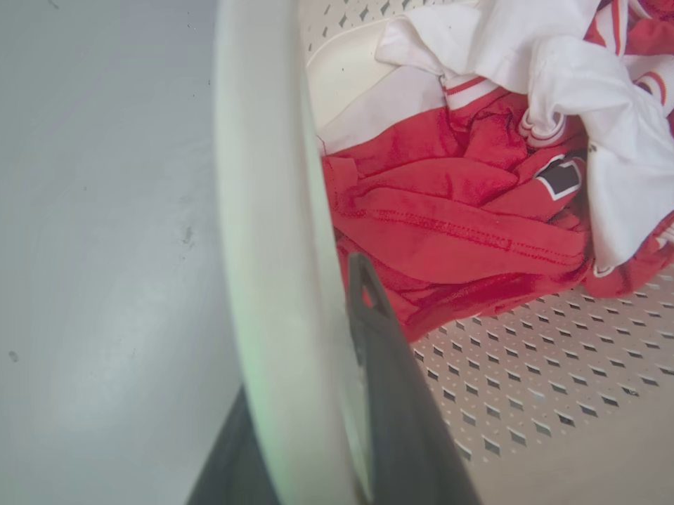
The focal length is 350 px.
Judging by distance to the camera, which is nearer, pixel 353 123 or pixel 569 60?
pixel 569 60

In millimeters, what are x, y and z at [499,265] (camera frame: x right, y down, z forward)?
(95, 7, 201)

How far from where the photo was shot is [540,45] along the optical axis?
180 millimetres

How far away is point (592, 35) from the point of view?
0.630 feet

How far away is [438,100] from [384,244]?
0.12 metres

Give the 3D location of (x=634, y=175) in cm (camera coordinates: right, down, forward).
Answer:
(16.3, -4.2, 18.0)

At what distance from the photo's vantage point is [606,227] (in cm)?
18.7

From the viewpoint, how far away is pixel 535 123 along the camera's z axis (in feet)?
0.64

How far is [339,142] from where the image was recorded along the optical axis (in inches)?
9.63

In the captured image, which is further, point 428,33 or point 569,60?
point 428,33

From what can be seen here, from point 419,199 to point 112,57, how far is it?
0.43m

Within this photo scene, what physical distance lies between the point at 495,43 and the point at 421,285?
156 mm

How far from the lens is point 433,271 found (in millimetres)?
206

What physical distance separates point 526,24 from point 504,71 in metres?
0.03

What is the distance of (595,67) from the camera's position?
17.5cm

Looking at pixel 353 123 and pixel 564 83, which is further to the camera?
pixel 353 123

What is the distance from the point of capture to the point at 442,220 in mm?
202

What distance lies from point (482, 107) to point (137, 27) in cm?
42.1

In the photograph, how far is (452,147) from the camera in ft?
0.78

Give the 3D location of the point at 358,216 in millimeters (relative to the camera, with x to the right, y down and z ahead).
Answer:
(13, -23, 216)

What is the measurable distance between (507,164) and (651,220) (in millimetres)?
86
